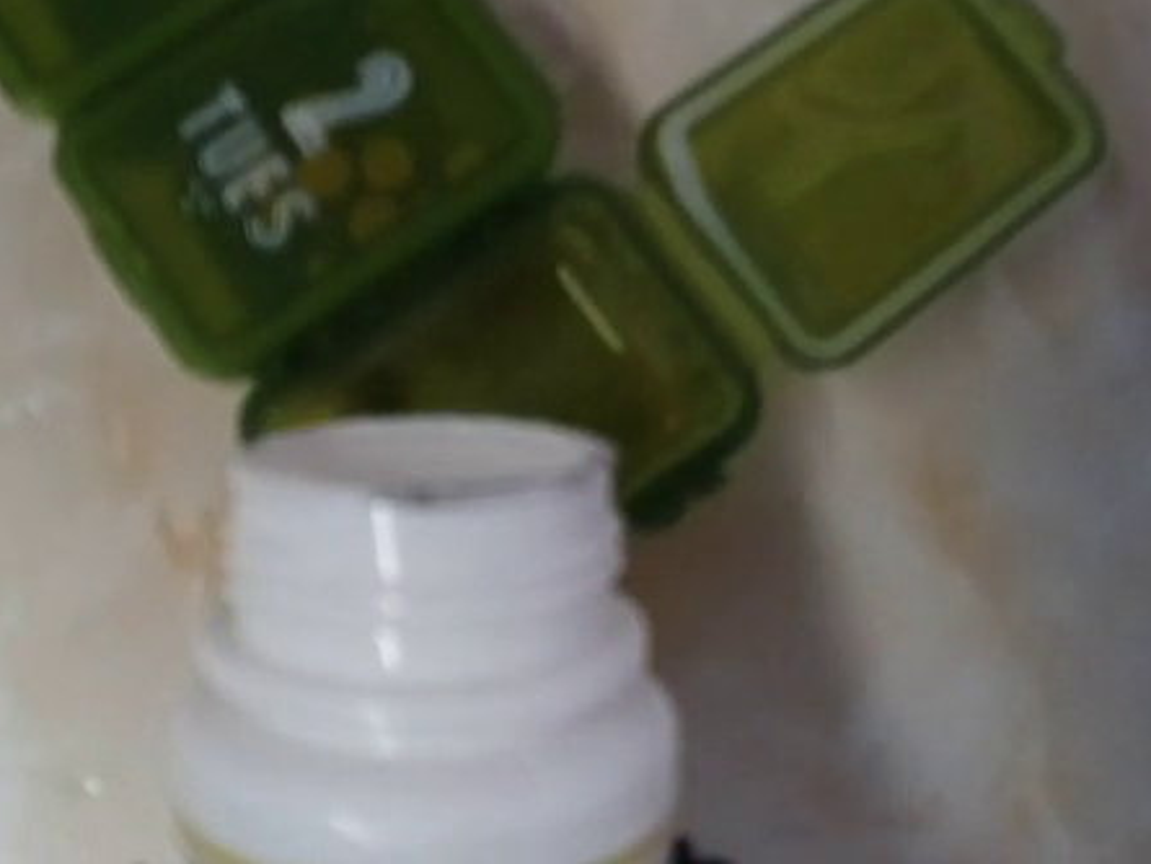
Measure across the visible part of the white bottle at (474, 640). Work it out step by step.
Actual span ≈ 2.8 cm
Edge pixels: (205, 640), (647, 640)
Span in the image = 647 − 205 = 442 px
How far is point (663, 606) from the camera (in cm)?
12.8
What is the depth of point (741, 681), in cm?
12.6
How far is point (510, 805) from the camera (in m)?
0.07
